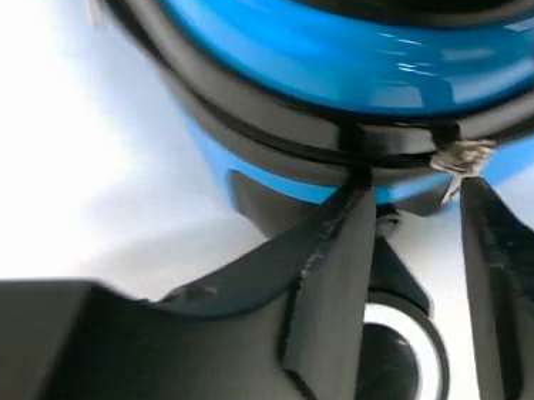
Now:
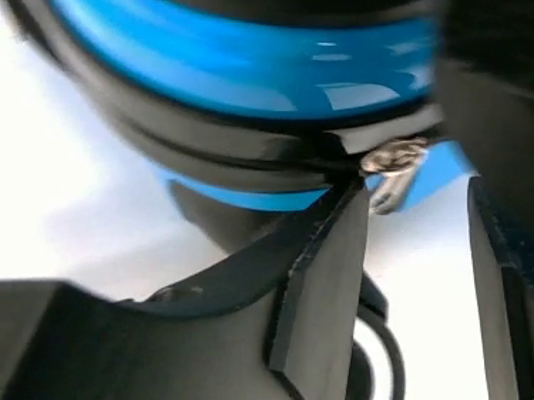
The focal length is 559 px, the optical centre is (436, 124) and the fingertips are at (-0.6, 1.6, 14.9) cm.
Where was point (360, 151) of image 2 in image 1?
[430, 149]
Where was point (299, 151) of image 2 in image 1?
[365, 145]
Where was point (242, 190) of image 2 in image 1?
[299, 180]
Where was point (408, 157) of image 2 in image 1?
[474, 156]
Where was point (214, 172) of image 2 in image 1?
[276, 161]
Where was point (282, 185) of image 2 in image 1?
[337, 179]
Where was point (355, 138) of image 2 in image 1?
[425, 136]
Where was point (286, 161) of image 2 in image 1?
[350, 154]
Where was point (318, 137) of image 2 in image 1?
[388, 128]
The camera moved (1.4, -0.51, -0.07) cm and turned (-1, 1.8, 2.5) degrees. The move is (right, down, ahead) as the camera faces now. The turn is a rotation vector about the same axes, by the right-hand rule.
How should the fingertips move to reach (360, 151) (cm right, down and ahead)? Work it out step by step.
Same point in image 1: (430, 149)
Lens distortion: small
With the camera's turn undone = (430, 149) rotated by (1, -1.8, -2.5) degrees = (413, 140)
Disparity in x = 413 − 360 = 53 px
Pixels from centre = 413 − 436 = -23 px
Depth = (focal length × move right − pixels from centre × move ahead) / disparity = (559 × 1.4 − (-23) × (-0.07)) / 53 = (782.6 − 1.61) / 53 = 780.99 / 53 = 14.7 cm
Right of the camera = (x − centre x) × depth / focal length = (360 − 436) × 14.7 / 559 = -2.0 cm
Down from the camera = (y − centre y) × depth / focal length = (151 − 124) × 14.7 / 559 = 0.7 cm
Offset = (right, down, depth) − fingertips = (-2.0, 0.7, 14.7) − (-0.6, 1.6, 14.9) = (-1.4, -0.9, -0.2) cm
Is that point where the fingertips would close? maybe
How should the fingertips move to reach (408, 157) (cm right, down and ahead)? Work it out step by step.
Same point in image 1: (474, 156)
Lens distortion: small
With the camera's turn undone = (474, 156) rotated by (1, -1.8, -2.5) degrees = (458, 145)
Disparity in x = 458 − 408 = 50 px
Pixels from centre = 458 − 436 = 22 px
Depth = (focal length × move right − pixels from centre × move ahead) / disparity = (559 × 1.4 − 22 × (-0.07)) / 50 = (782.6 − (-1.54)) / 50 = 784.14 / 50 = 15.7 cm
Right of the camera = (x − centre x) × depth / focal length = (408 − 436) × 15.7 / 559 = -0.8 cm
Down from the camera = (y − centre y) × depth / focal length = (157 − 124) × 15.7 / 559 = 0.9 cm
Offset = (right, down, depth) − fingertips = (-0.8, 0.9, 15.7) − (-0.6, 1.6, 14.9) = (-0.2, -0.7, 0.8) cm
Is that point where the fingertips would close? maybe
